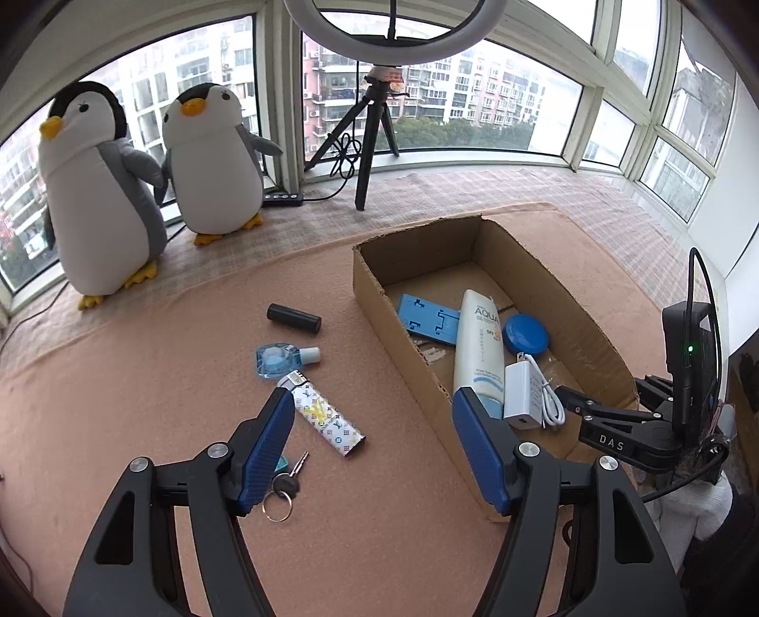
### Is the small blue bottle at pixel [278, 359] small enough across to fit a 0.38 in opening? Reply YES or NO.
NO

### What distance separates the cardboard box at pixel [444, 257] from the black tripod at pixel [378, 90]?
approximately 10.2 in

### Which is nearer in depth, the black tripod at pixel [378, 90] or the small blue bottle at pixel [278, 359]?
the small blue bottle

